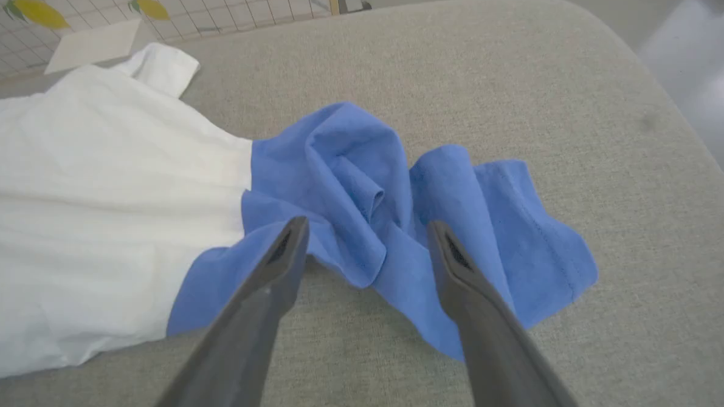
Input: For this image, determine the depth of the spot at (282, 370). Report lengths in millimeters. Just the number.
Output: 163
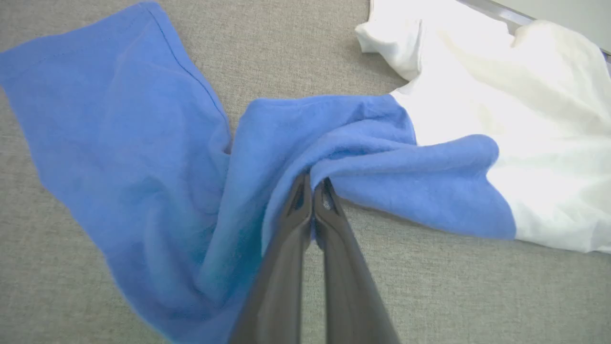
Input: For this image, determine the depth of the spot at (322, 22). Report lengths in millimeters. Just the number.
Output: 201
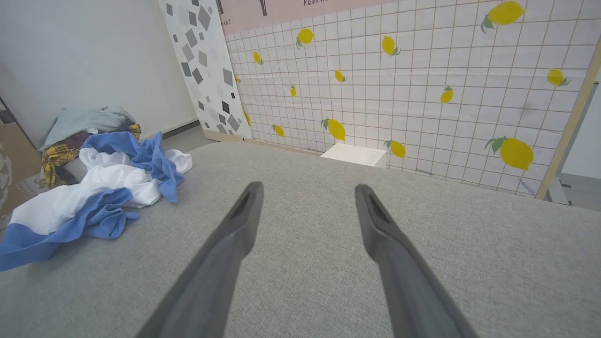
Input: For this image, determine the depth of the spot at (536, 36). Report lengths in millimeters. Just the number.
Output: 514
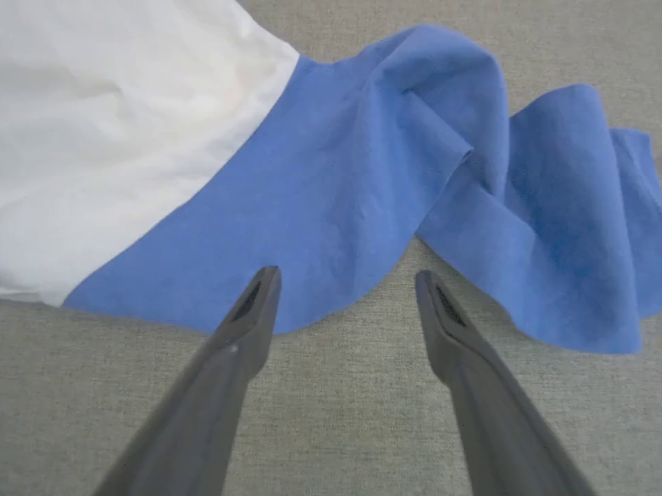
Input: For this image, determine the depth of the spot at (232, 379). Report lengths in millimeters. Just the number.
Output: 73
